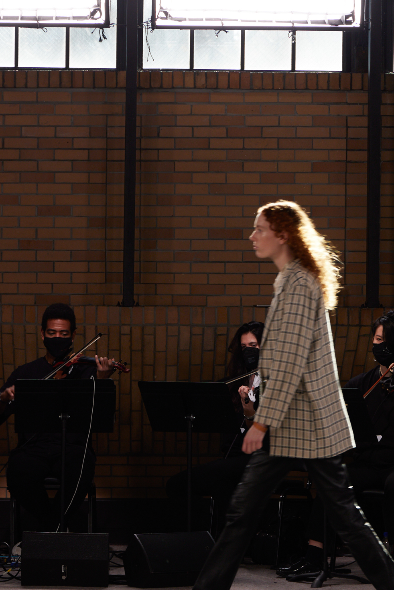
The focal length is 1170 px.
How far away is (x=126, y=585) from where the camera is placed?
622cm

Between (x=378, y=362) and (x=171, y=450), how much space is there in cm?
192

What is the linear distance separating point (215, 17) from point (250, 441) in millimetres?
4507

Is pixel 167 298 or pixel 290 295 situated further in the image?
pixel 167 298

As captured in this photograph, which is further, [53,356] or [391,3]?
[391,3]

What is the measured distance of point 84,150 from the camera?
8490 mm

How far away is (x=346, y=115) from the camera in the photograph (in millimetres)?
8479

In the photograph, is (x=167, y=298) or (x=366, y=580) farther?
(x=167, y=298)

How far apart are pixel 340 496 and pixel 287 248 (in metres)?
1.03

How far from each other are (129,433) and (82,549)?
80.5 inches

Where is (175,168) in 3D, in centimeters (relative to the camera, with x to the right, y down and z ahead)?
(-15, -91, 851)

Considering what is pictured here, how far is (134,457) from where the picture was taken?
319 inches

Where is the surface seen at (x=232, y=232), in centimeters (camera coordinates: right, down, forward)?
(25, -45, 847)

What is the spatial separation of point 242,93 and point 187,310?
1645 mm

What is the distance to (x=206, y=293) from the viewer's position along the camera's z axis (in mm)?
8446

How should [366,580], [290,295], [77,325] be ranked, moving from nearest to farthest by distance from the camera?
[290,295]
[366,580]
[77,325]

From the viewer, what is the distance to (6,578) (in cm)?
648

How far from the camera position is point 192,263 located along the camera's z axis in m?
8.47

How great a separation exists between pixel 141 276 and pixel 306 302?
3.87m

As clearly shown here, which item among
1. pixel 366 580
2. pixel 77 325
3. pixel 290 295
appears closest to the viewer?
pixel 290 295

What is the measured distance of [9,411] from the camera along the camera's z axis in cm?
673

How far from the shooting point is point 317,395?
15.3 feet

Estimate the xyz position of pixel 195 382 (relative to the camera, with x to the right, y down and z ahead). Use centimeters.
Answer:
(-1, 47, 632)
